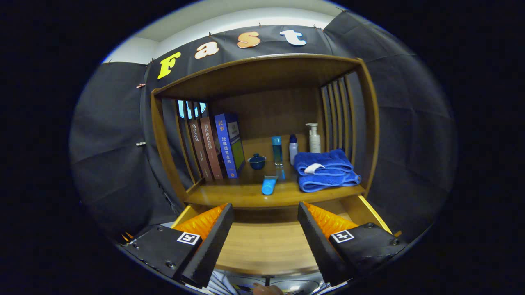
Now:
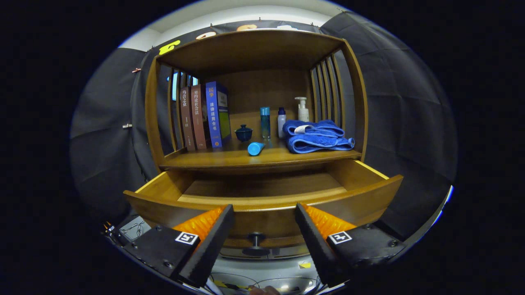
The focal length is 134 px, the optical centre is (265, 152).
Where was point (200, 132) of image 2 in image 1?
[215, 165]
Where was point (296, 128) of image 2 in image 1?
[306, 169]
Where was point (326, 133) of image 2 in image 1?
[334, 172]
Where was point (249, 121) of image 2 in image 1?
[262, 147]
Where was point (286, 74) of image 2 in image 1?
[295, 94]
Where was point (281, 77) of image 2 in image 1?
[291, 97]
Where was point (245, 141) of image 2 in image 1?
[258, 170]
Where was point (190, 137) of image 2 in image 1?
[207, 170]
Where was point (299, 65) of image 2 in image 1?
[309, 85]
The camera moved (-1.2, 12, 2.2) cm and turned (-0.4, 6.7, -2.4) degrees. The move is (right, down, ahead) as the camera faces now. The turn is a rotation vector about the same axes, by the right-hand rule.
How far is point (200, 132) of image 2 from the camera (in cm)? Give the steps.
Match in image 1: (215, 165)
Lens distortion: too large to triangulate
Depth by eye ≈ 42.6 cm
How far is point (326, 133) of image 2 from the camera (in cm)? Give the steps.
Match in image 1: (334, 172)
Lens distortion: too large to triangulate
Depth by eye ≈ 32.8 cm
